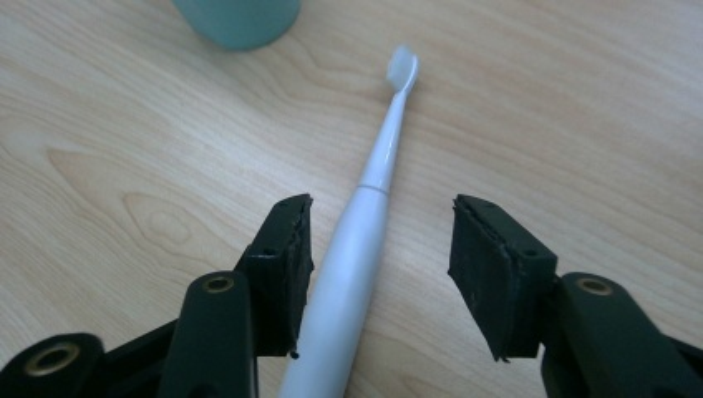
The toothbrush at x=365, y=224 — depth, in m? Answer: 0.158 metres
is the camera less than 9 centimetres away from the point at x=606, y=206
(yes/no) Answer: No
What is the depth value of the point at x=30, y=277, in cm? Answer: 17.6 centimetres
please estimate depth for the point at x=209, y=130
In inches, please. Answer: 7.8 inches
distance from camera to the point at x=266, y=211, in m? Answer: 0.182 metres
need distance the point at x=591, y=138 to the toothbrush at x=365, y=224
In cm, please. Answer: 12.9 centimetres
